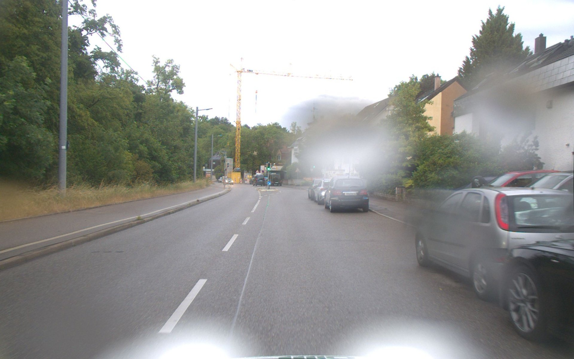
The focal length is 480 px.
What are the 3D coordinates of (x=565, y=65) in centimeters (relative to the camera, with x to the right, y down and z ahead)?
(1196, -461, 2110)

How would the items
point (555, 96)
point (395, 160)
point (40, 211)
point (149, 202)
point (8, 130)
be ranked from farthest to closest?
1. point (395, 160)
2. point (149, 202)
3. point (555, 96)
4. point (8, 130)
5. point (40, 211)

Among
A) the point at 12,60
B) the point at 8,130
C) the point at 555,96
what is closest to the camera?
the point at 8,130

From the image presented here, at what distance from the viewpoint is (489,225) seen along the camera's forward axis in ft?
20.7

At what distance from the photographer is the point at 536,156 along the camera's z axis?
22.5 m

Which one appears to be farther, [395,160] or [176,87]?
[176,87]

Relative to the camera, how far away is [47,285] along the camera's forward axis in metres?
7.00

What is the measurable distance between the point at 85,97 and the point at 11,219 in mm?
28777

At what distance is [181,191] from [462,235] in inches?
1380

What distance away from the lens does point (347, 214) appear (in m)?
20.9

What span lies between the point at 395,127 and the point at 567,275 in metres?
34.5

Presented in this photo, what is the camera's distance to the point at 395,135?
36.2m

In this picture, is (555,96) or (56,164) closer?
(56,164)

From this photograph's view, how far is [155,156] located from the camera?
3822cm

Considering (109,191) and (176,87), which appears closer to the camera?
(109,191)

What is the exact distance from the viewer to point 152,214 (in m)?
19.5

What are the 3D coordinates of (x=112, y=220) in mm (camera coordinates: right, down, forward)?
(-6019, 1395, 16257)

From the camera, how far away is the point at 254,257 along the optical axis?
9739 mm

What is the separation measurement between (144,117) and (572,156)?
2006 inches

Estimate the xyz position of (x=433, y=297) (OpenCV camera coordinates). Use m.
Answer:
(1.91, 1.56, 6.55)

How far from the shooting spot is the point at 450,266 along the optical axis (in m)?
7.53

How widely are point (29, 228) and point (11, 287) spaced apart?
6609 millimetres

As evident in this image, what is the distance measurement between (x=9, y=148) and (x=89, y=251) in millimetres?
11073
